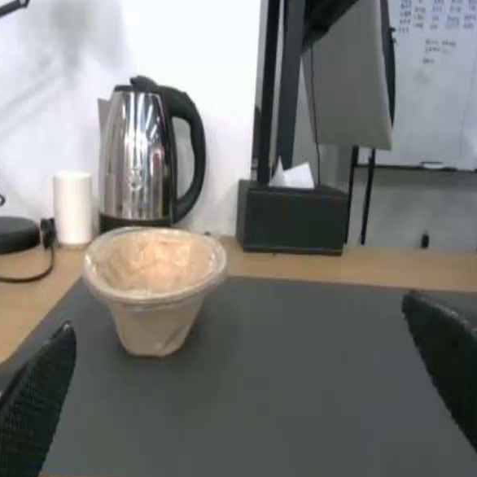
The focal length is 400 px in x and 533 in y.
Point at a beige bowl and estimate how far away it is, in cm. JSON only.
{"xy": [154, 276], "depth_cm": 48.4}
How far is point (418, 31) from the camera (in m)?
2.394
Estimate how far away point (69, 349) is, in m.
0.112
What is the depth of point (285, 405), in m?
0.313
